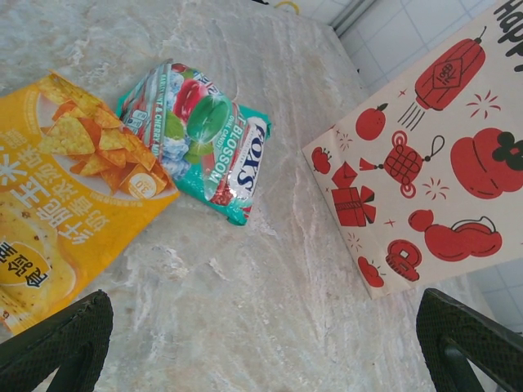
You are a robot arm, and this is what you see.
<question>If this picture were rotated 180 degrees, would the yellow-orange chip packet at (x=57, y=203) end up to the right or left of the teal candy packet at (x=203, y=139)?</question>
<answer>right</answer>
<question>If the photo were cut vertically halfway between the teal candy packet at (x=203, y=139) and the yellow-orange chip packet at (x=57, y=203), would the yellow-orange chip packet at (x=57, y=203) be on the right or left piece?</question>
<answer>left</answer>
